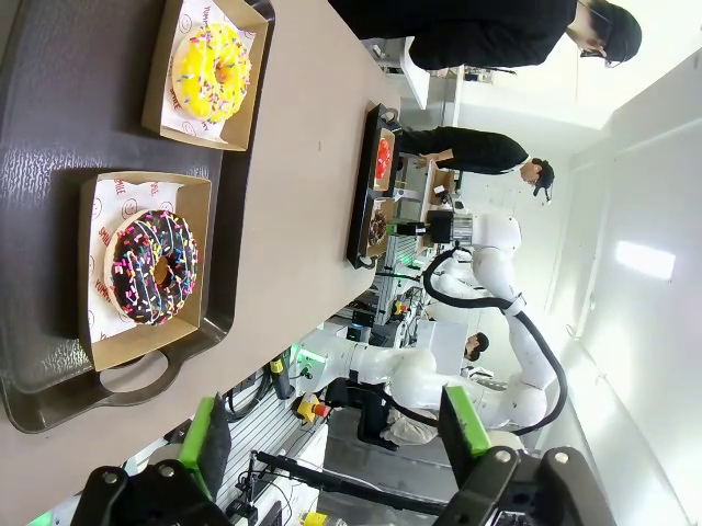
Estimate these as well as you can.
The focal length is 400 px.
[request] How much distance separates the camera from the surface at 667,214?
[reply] ~239.2 centimetres.
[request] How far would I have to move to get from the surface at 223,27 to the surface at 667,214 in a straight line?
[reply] ~340.2 centimetres.
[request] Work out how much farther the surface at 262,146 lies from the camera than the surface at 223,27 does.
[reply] ~19.3 centimetres.
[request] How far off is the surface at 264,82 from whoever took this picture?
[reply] ~45.5 centimetres.
